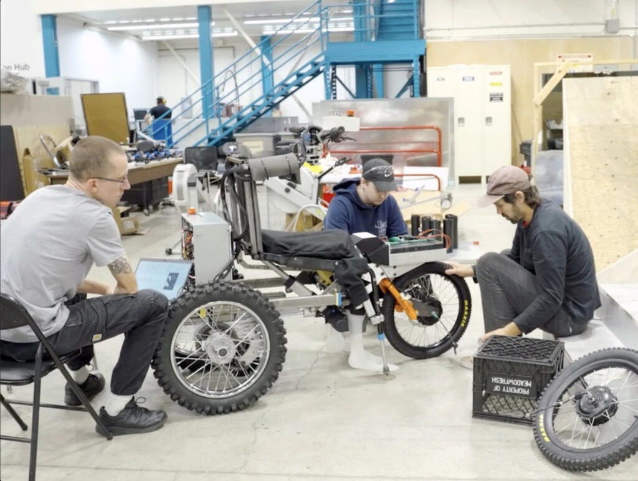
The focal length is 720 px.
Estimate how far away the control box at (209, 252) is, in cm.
338.5
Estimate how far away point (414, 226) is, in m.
6.348
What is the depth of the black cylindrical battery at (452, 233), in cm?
650.4
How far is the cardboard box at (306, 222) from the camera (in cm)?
701.6
